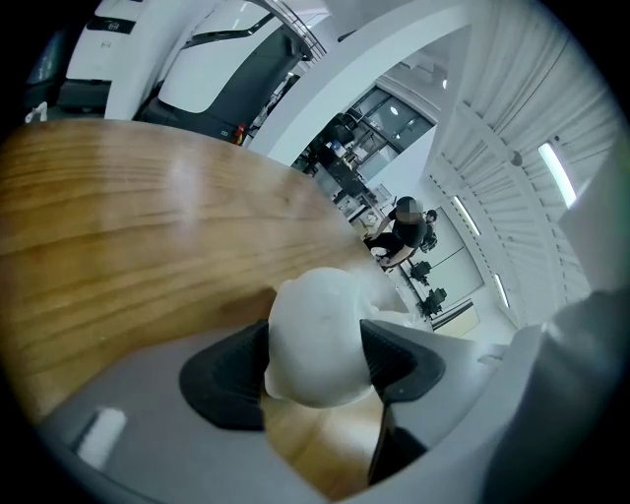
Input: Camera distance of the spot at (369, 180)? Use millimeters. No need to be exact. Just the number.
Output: 5215
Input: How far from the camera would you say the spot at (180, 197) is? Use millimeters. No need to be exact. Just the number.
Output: 113
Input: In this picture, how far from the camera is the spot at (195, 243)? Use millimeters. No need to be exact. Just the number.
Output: 105
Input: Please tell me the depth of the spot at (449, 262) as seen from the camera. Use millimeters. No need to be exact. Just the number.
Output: 3873
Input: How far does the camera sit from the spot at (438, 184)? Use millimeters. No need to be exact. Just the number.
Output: 3680
